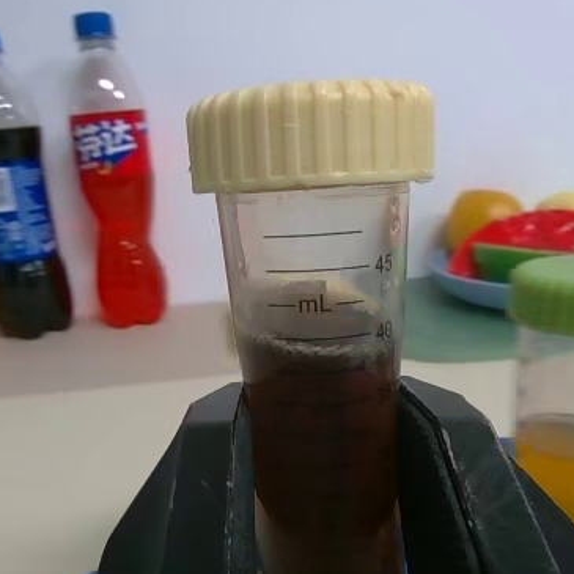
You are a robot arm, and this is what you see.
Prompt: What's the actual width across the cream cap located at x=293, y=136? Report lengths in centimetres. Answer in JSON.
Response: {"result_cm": 1.2}

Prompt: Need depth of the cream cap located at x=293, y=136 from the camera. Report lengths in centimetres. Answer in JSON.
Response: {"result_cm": 7.4}

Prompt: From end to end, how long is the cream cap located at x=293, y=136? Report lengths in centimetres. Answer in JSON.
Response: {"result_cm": 3.2}

